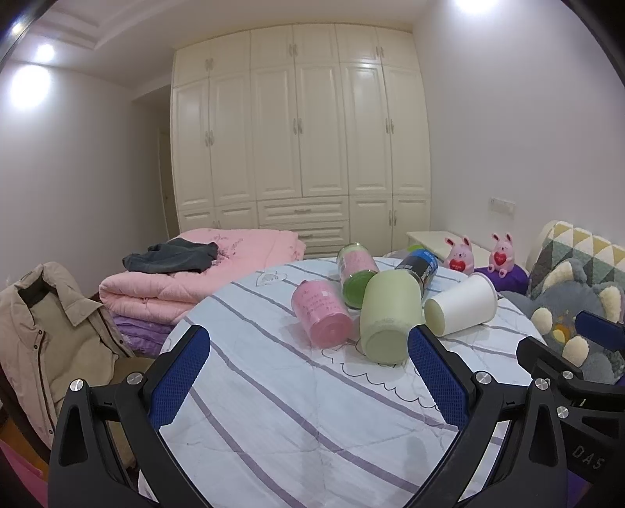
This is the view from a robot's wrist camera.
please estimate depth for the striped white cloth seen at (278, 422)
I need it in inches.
approximately 6.7 inches
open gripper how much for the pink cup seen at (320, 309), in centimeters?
approximately 5.5 centimeters
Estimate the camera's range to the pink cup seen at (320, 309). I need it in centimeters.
approximately 26.9 centimeters
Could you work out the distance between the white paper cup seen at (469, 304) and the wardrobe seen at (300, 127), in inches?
approximately 76.5 inches
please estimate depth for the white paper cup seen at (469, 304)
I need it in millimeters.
approximately 243 millimeters
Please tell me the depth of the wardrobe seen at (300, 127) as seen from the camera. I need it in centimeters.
approximately 180.3 centimeters
